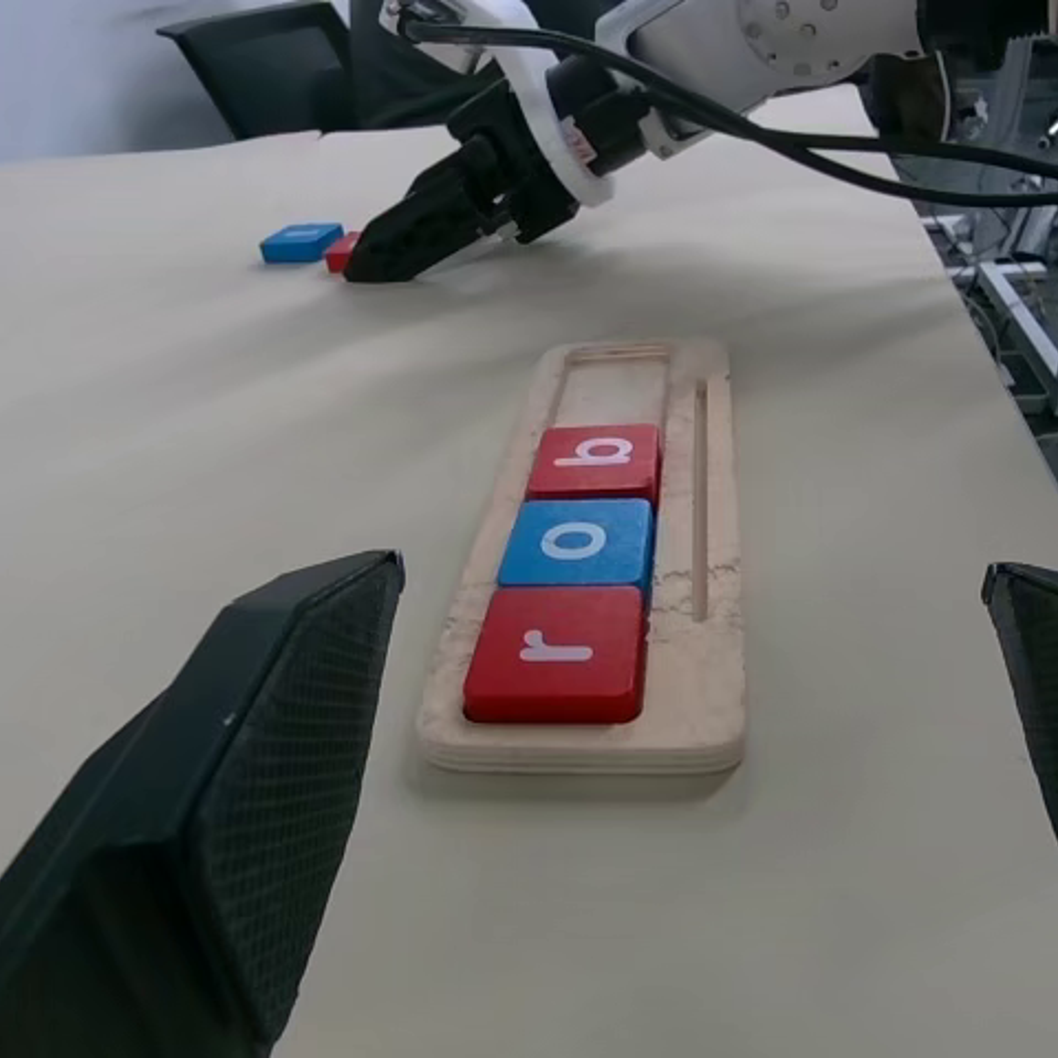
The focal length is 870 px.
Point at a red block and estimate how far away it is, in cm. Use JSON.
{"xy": [558, 660], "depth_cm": 16.3}
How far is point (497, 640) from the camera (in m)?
0.17
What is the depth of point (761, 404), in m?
0.26
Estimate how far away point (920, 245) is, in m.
0.36
